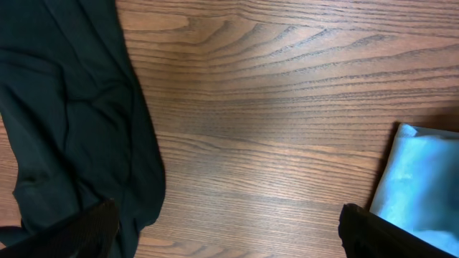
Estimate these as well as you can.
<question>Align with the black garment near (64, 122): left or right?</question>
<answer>left</answer>
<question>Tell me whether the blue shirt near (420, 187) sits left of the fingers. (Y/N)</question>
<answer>N</answer>
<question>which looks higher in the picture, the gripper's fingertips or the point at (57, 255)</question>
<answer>the gripper's fingertips</answer>
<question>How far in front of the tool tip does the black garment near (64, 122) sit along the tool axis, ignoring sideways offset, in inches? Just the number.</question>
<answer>6.5</answer>
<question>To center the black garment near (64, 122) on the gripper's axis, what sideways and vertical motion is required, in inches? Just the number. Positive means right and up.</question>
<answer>-7.3, -1.4</answer>
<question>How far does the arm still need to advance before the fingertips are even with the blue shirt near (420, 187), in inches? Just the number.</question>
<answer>4.9</answer>
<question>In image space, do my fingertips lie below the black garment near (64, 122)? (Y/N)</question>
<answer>Y</answer>
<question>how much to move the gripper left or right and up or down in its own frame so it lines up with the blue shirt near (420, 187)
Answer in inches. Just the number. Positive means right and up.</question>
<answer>8.0, -3.6</answer>
